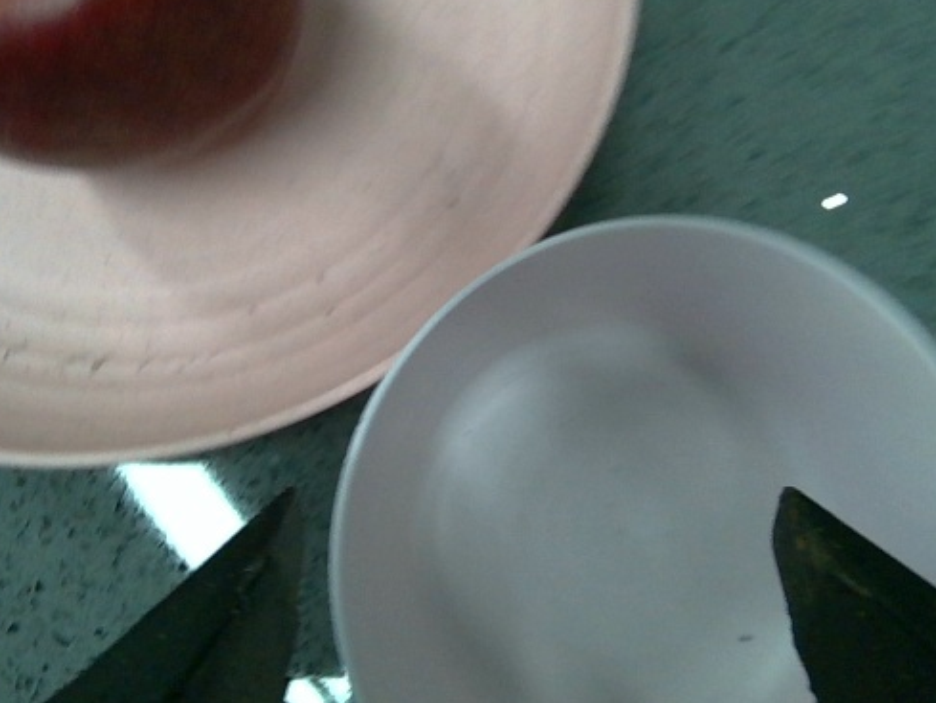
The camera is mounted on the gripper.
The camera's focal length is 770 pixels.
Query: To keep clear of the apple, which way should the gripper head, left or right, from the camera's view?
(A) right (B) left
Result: (A)
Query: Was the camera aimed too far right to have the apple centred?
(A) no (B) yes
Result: (B)
